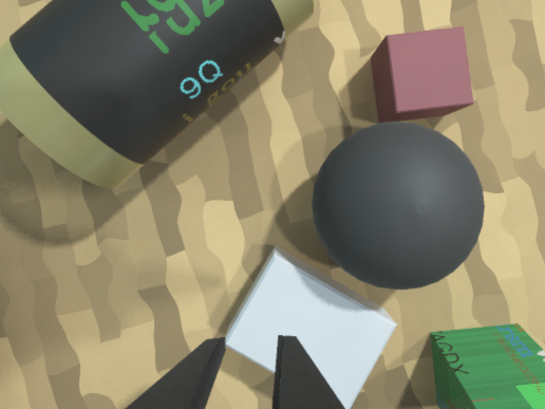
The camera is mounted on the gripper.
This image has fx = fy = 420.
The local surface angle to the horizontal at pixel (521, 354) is 75°.
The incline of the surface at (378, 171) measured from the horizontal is 35°.
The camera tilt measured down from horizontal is 87°.
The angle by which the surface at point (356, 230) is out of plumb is 52°.
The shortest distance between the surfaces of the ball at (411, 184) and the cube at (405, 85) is 4 millimetres.
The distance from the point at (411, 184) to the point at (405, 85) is 53 millimetres.
